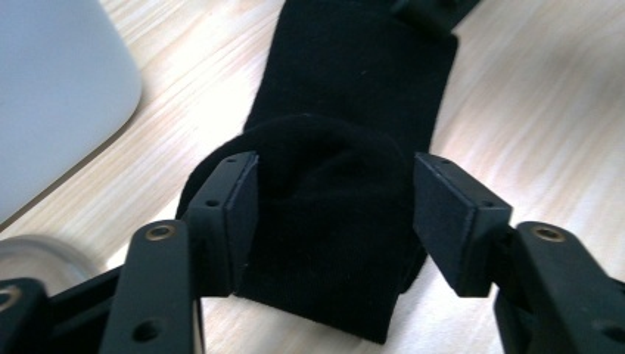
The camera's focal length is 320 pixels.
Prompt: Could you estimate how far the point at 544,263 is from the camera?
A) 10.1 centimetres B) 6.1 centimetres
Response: B

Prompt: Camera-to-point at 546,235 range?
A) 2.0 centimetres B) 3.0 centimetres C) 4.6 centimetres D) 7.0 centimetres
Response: D

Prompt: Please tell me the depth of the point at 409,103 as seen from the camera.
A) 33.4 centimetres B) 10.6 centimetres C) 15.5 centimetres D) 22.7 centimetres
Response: C

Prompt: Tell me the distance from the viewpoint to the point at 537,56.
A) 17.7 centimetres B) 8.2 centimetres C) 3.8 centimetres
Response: A

